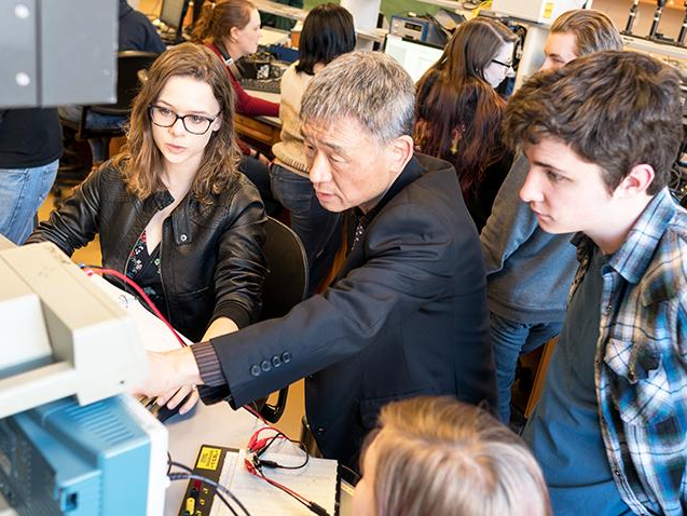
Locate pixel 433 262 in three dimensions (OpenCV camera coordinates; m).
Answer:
(0.16, 0.01, 1.26)

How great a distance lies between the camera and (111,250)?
191 centimetres

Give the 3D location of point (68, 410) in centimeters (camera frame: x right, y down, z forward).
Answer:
(-29, 16, 77)

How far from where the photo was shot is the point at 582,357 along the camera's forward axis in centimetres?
126

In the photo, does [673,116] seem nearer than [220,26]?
Yes

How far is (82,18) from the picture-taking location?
1.84 feet

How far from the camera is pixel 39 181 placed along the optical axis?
2297 mm

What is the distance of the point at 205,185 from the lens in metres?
1.83

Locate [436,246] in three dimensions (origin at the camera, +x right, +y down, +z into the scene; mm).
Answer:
(160, -20, 1255)

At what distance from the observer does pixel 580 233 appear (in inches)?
52.9

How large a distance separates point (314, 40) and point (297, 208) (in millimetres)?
722

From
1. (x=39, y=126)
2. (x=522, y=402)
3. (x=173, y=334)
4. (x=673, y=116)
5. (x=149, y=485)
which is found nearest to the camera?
(x=149, y=485)

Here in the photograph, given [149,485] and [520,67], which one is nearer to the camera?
[149,485]

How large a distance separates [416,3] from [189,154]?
435 centimetres

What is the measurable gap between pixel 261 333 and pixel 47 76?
25.2 inches

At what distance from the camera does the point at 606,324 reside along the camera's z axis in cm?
112

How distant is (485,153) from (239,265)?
3.12 ft

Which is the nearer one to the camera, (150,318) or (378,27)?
(150,318)

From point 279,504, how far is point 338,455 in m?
0.35

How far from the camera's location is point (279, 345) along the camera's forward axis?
1130mm

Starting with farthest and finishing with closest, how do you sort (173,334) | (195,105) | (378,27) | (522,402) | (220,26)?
(378,27) > (220,26) > (522,402) > (195,105) > (173,334)

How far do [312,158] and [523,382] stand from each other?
70.1 inches

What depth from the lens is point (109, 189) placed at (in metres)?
1.94
